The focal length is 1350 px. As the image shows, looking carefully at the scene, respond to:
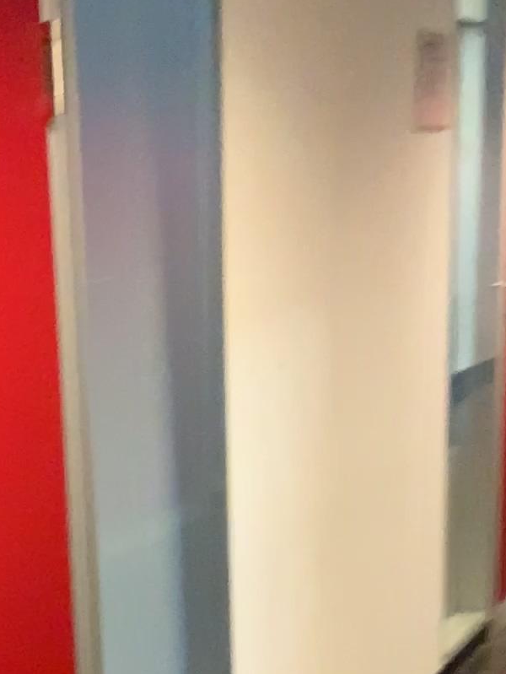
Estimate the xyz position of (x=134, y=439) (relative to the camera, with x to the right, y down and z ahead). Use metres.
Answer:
(-0.22, 0.19, 2.55)

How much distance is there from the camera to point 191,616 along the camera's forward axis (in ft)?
8.20

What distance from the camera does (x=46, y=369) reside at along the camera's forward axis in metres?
1.89

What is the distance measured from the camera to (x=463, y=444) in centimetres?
373

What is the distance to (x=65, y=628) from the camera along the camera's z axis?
1948 mm

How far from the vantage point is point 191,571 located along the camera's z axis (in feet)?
8.16

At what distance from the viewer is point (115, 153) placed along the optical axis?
2496 mm

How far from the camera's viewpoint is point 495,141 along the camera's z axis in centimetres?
386

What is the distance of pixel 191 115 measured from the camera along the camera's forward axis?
2357 mm

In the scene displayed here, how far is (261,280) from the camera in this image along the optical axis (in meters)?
2.50

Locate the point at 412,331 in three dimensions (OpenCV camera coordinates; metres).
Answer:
(0.38, -0.01, 3.27)
